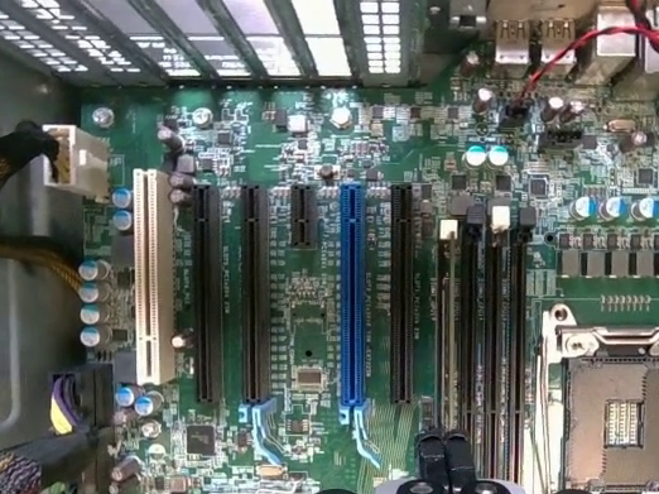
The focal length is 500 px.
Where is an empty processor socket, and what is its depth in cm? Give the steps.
Position in the image: (629, 417)
Edges: (622, 492), (624, 359)
Apparent span = sqrt((624 - 622)^2 + (492 - 359)^2) = 133 px
True span ≈ 5.7 cm
Depth = focal length * true span / apparent span = 500 * 5.7 / 133 = 21.4 cm
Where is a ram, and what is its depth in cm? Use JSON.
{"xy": [448, 316], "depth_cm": 20.9}
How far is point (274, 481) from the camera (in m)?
0.21
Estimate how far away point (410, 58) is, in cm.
18.2
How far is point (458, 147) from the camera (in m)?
0.21
